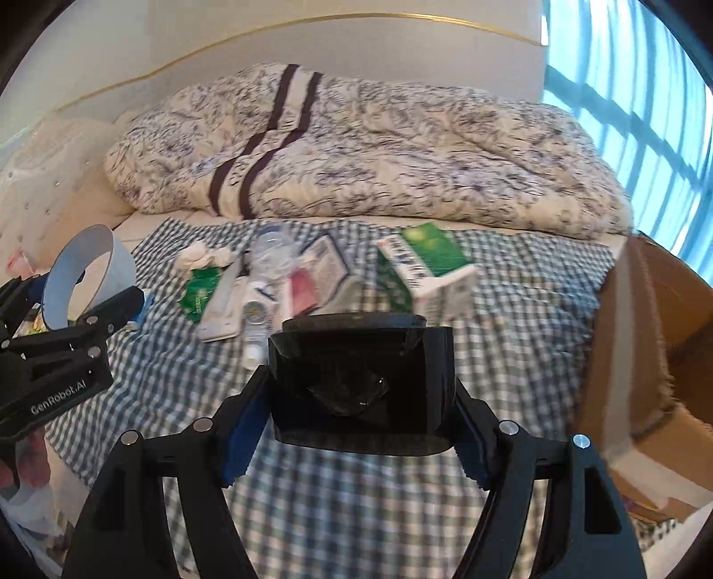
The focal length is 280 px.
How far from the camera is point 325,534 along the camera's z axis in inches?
6.32

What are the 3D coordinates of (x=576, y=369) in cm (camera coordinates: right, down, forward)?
(26.4, 8.5, 24.6)

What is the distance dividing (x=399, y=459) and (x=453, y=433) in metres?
0.154

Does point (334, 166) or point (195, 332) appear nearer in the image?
point (195, 332)

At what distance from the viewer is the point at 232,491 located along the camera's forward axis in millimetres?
182

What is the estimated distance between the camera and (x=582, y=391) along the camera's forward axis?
220mm

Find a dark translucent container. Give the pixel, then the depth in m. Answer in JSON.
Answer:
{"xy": [361, 382], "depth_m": 0.086}

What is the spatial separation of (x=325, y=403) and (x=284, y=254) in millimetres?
277

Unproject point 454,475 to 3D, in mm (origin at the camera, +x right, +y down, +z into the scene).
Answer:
(84, 151, 191)

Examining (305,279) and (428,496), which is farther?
(305,279)

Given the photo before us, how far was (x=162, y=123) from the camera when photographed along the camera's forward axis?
1.875 feet

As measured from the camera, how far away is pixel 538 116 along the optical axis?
512 millimetres

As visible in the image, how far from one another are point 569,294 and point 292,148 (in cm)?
66.6

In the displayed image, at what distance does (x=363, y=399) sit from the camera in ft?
0.279

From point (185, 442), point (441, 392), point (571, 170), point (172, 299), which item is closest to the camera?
point (185, 442)

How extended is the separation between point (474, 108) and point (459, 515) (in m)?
0.848

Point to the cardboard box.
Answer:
[668,338]

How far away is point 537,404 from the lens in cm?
22.9

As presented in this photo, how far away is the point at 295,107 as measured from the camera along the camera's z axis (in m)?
0.673
